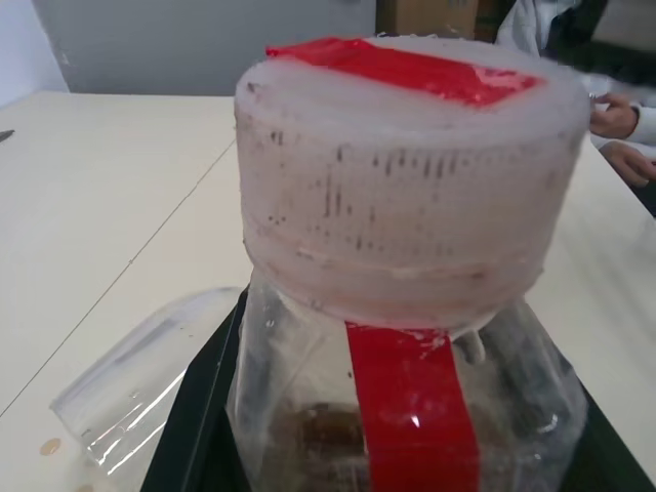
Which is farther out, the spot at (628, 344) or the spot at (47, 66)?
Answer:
the spot at (47, 66)
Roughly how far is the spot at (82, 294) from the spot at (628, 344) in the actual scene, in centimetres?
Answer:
I'd say 35.6 cm.
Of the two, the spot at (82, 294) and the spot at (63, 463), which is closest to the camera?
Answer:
The spot at (63, 463), it seems.
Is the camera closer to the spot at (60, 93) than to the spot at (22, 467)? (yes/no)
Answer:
no
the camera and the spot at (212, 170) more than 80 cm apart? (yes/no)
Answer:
no
